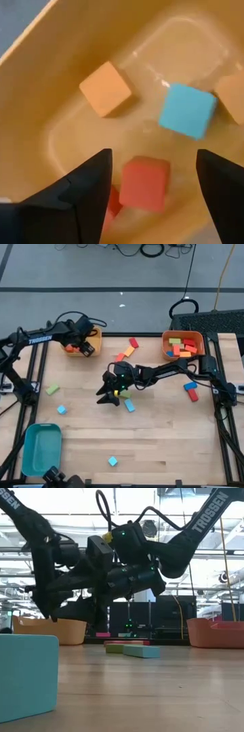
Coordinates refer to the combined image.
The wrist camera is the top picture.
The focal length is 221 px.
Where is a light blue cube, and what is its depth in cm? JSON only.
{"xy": [186, 110], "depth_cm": 14.0}
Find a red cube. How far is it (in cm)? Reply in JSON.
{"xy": [144, 183], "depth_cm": 14.7}
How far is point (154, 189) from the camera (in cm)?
14.5
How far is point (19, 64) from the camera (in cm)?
12.5
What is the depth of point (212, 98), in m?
0.135
